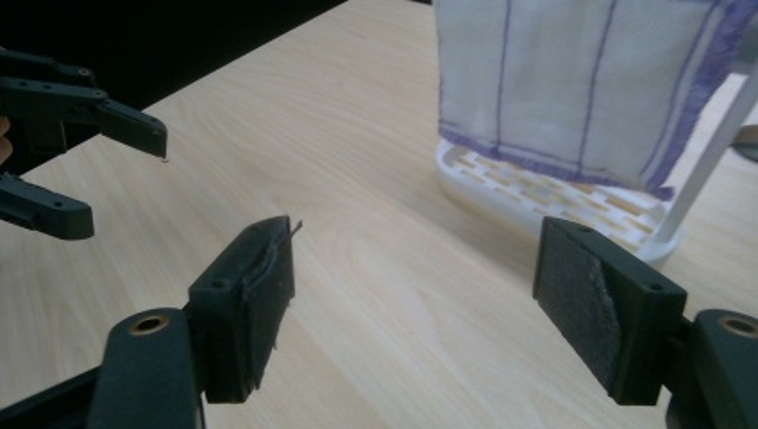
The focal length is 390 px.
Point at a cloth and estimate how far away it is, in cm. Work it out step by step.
Position in the image: (580, 79)
Edge pixels: (440, 100), (707, 100)
Size in pixels = 707 - 440 = 267 px
Real size ≈ 12.2 cm
Depth = focal length × real size / size in pixels = 390 × 12.2 / 267 = 17.8 cm
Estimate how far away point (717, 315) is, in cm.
6.5
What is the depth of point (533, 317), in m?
0.23
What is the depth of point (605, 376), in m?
0.07
